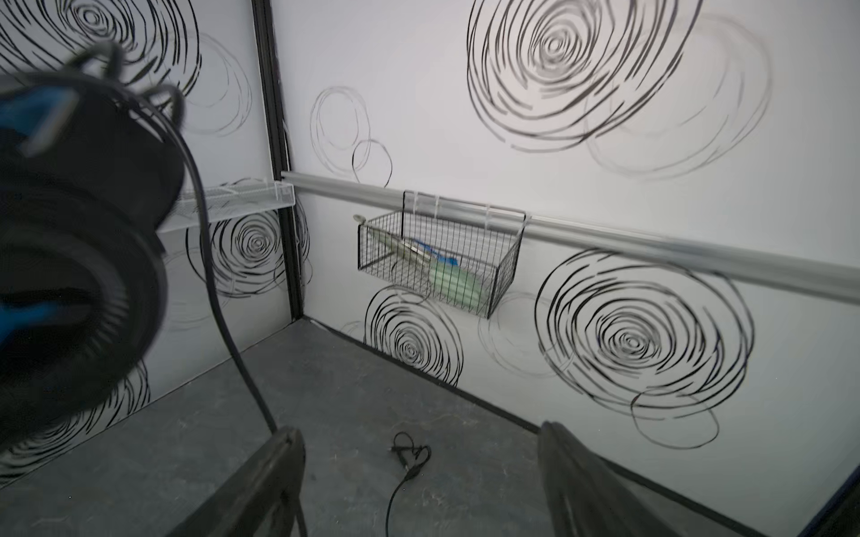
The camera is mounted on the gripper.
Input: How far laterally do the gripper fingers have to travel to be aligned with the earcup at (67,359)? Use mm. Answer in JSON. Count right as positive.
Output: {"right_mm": -140}
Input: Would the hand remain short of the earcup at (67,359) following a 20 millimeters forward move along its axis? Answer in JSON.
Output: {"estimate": true}
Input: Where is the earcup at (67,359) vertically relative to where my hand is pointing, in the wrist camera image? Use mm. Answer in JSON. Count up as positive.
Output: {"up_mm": 3}
